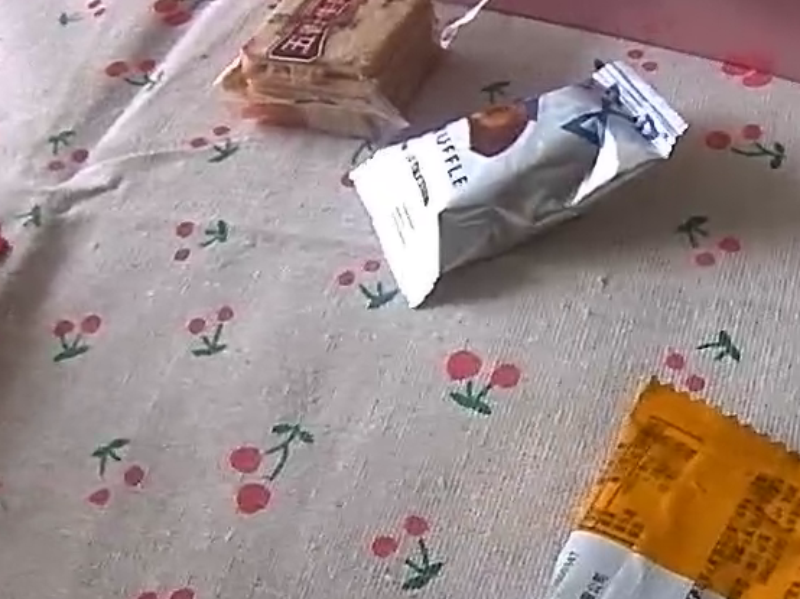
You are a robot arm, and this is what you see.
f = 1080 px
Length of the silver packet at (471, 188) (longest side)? 2.5 in.
